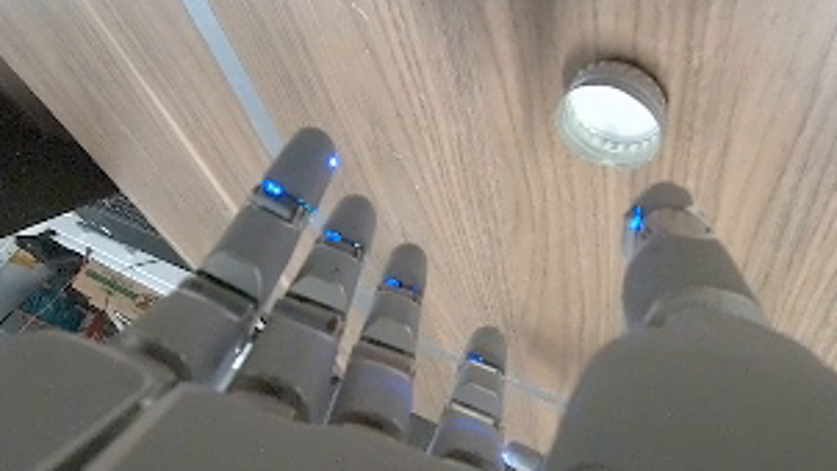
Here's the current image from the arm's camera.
Prompt: Wider than 6 cm? I mean the bottle cap. Yes or no?
Response: no

Prompt: How far is the bottle cap from me, looking through this camera? Roughly is fine.
Response: 22 cm or so.

